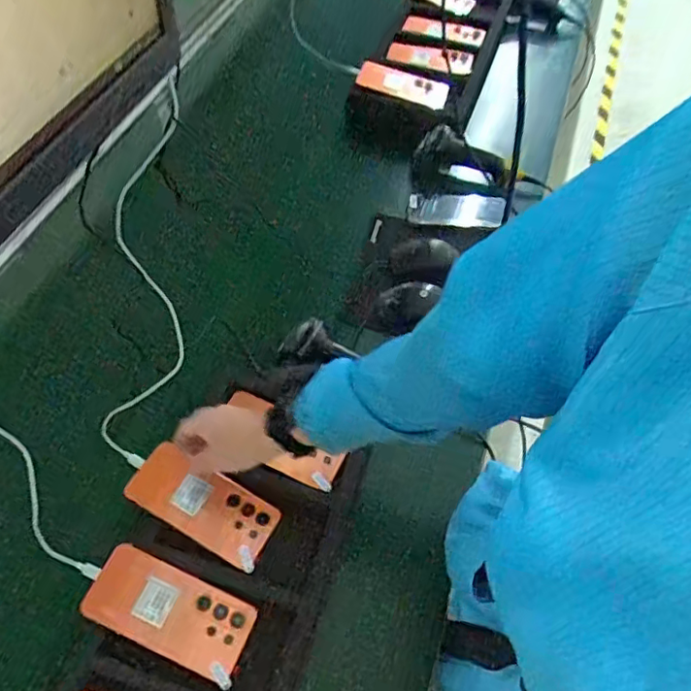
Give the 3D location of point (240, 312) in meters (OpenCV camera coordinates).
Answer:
(-0.141, -0.045, 0.776)

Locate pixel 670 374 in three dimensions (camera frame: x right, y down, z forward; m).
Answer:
(0.195, 0.017, 0.348)

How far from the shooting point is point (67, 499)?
64.0 centimetres

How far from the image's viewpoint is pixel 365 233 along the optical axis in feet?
2.99

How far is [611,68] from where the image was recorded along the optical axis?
2484mm

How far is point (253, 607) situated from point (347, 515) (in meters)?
0.14

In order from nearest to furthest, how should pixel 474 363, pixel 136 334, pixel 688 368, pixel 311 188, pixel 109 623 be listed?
pixel 688 368 → pixel 474 363 → pixel 109 623 → pixel 136 334 → pixel 311 188

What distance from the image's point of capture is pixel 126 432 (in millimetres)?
745

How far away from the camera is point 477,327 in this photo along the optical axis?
0.42 meters

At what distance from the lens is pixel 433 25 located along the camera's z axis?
3.768 ft

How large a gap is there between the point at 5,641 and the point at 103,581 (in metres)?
0.10

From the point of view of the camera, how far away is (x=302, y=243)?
865mm

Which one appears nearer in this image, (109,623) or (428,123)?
(109,623)

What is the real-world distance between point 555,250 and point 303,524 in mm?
454

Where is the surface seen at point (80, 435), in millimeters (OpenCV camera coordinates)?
(-303, 102, 662)

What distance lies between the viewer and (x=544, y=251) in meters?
0.35

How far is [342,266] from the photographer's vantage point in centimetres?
87.3

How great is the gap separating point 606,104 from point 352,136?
200.0 cm

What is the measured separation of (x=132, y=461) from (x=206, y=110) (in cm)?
125.2

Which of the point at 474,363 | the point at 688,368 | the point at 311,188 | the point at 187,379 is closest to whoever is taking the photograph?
the point at 688,368

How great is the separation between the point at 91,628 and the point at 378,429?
369 millimetres

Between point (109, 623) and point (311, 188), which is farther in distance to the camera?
point (311, 188)
